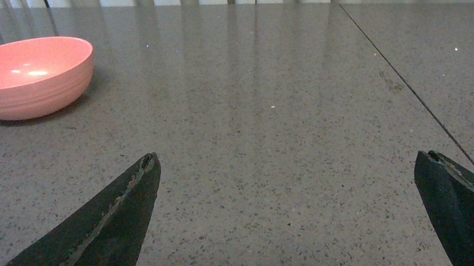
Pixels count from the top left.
Determine if the bowl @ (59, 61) is positioned left of the end effector.
a. Yes
b. No
Answer: a. Yes
The bowl: still ahead of the fingertips after they advance 21 centimetres in the direction they face?
a. No
b. Yes
Answer: b. Yes
